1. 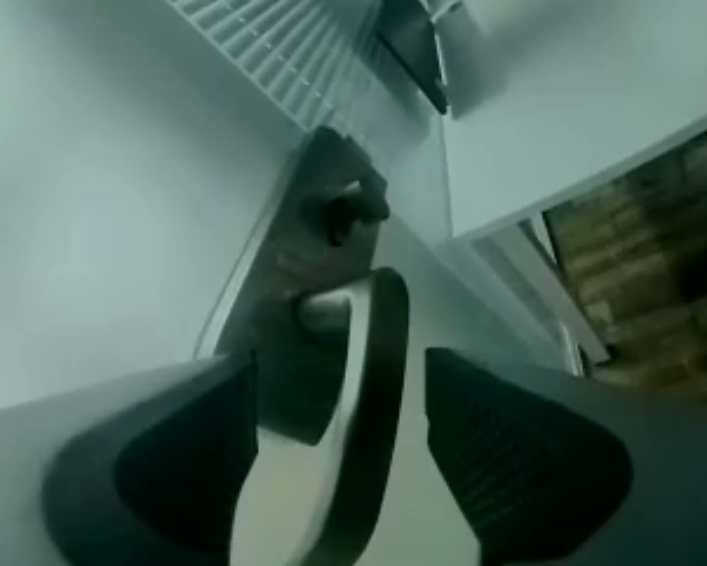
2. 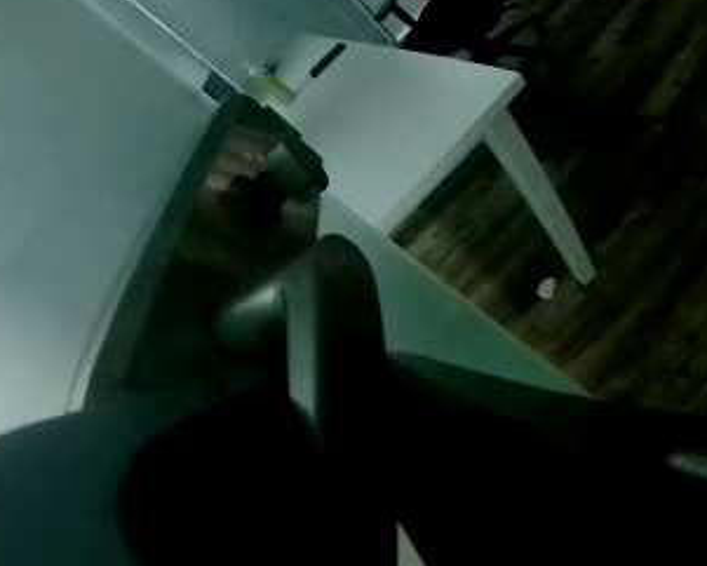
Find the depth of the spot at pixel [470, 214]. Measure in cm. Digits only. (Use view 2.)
134.6

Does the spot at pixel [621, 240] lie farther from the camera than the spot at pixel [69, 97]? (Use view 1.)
yes

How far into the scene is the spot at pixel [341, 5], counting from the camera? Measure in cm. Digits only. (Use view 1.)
55.1

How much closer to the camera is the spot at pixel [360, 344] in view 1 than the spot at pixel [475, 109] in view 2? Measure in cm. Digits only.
34.9

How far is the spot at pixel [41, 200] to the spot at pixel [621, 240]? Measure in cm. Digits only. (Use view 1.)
132.5

